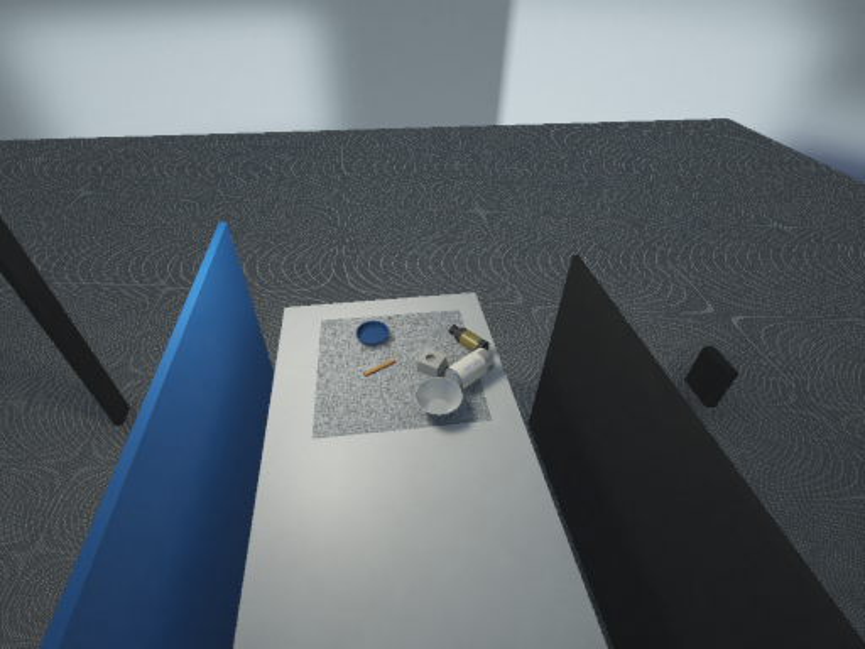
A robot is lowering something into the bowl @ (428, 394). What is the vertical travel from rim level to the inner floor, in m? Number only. 0.044
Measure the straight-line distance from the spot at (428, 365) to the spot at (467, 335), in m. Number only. 0.154
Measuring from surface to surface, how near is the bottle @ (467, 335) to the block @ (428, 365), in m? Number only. 0.078
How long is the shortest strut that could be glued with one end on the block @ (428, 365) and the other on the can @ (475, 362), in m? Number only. 0.021
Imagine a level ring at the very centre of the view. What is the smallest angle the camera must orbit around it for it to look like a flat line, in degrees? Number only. 41
